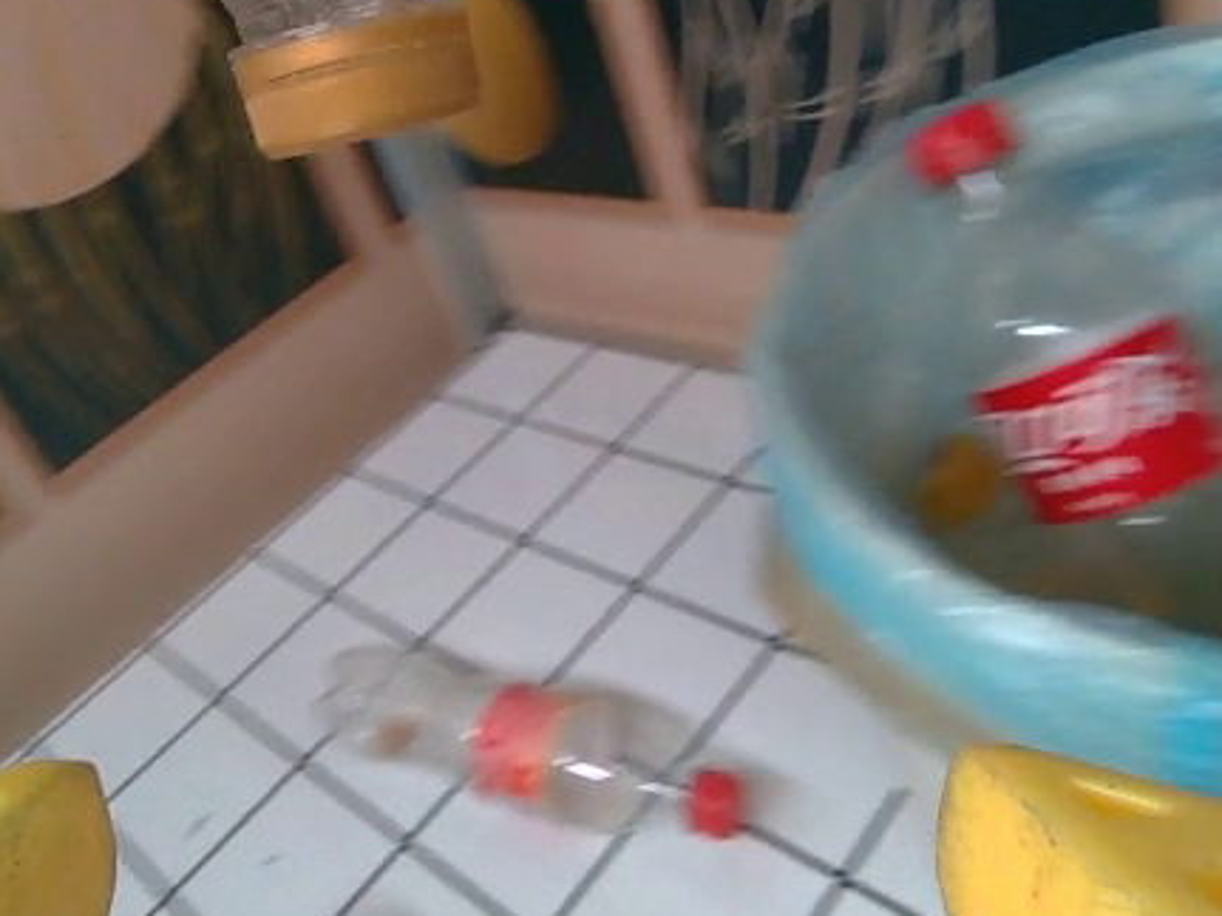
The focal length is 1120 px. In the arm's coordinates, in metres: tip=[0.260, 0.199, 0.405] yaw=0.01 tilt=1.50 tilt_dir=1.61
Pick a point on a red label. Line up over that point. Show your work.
Red label: at (1110, 429)
Going straight down, the gripper lands: below the picture
Offset right in the picture ≈ 0.131 m
Offset up in the picture ≈ 0.205 m
Picture right, in the arm's axes = (cos(yaw), sin(yaw)) = (cos(0.01), sin(0.01)) = (1.000, 0.010)
Picture up, in the arm's axes = (-sin(yaw), cos(yaw)) = (-0.010, 1.000)
Move = offset right × picture right + offset up × picture up = 0.131 × (1.000, 0.010) + 0.205 × (-0.010, 1.000) = (0.129, 0.206) m
Target = tip + move = (0.260, 0.199) + (0.129, 0.206) = (0.389, 0.405) m
Distance to move = √(0.129² + 0.206²) = 0.243 m
Lined up before moving (within 0.02 m)? 0.243 ≥ 0.02, so no
